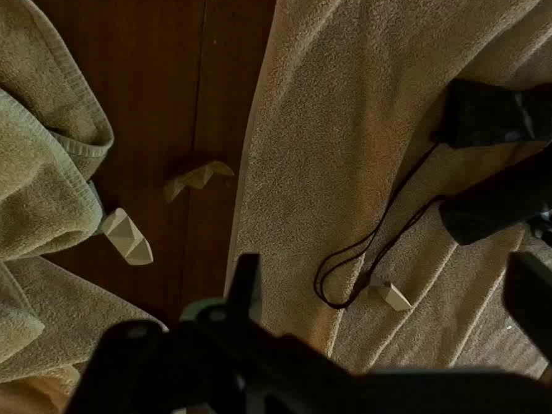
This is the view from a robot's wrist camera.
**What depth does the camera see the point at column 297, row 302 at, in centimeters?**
61.7 cm

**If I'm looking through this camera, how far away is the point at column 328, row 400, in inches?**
3.1 in

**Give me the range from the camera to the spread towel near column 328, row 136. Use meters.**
0.497 m

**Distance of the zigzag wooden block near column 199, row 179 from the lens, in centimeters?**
47.4 cm

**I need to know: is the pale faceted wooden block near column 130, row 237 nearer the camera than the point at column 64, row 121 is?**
no

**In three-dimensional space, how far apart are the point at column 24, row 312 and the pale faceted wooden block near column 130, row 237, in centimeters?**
12.9 cm

